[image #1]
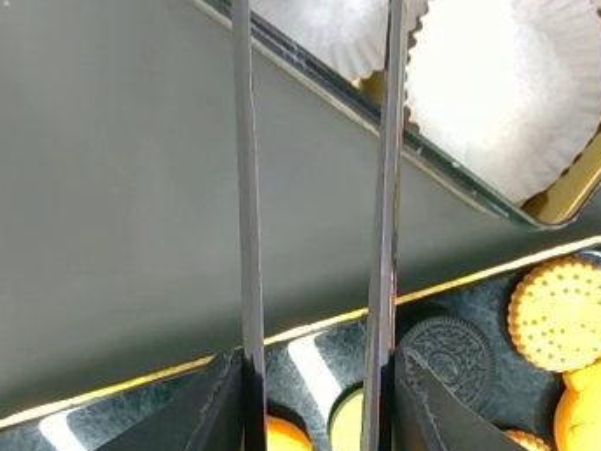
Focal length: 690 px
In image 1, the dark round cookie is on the right.
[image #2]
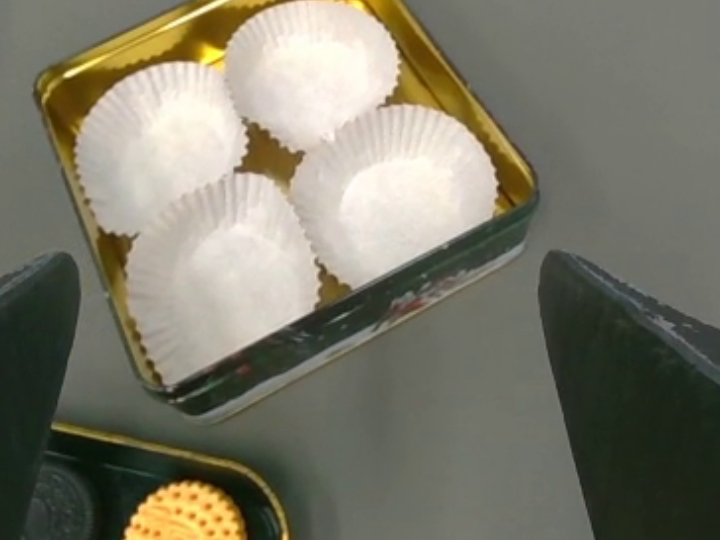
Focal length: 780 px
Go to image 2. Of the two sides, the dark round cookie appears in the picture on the left.
